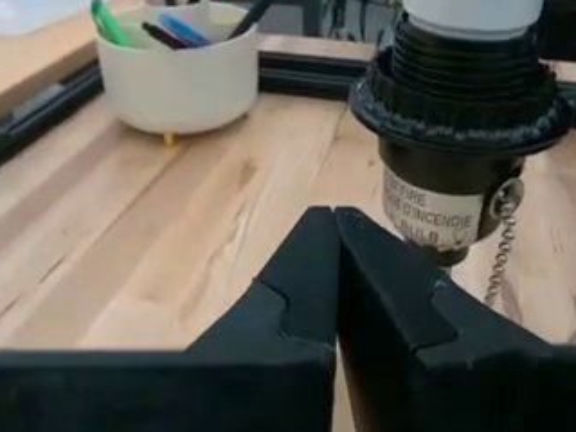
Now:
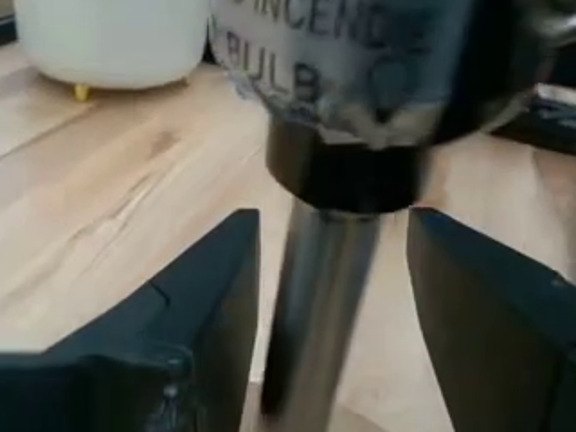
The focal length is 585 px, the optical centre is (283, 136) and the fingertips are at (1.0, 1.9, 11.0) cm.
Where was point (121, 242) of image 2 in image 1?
[244, 259]
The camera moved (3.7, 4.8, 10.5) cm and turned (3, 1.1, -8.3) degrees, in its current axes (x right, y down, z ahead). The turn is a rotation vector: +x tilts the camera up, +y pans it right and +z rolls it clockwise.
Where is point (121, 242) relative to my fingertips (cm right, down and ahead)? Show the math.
Match in image 1: (244, 259)
Lens distortion: small
With the camera's turn undone = (244, 259) rotated by (-3, -1.1, 8.3) degrees = (212, 284)
Shift in x = 212 - 121 = 91 px
Pixels from centre = 212 - 283 = -71 px
Depth = (focal length * move right - pixels from centre * move ahead) / shift = (585 * 3.7 - (-71) * 10.5) / 91 = (2164.5 - (-745.5)) / 91 = 2910 / 91 = 32.0 cm
Right of the camera = (x - centre x) * depth / focal length = (121 - 283) * 32.0 / 585 = -8.9 cm
Down from the camera = (y - centre y) * depth / focal length = (242 - 136) * 32.0 / 585 = 5.8 cm
From the fingertips = (right, down, depth) - fingertips = (-8.9, 5.8, 32.0) - (1.0, 1.9, 11.0) = (-9.9, 3.9, 21.0) cm
Between the fingers? no
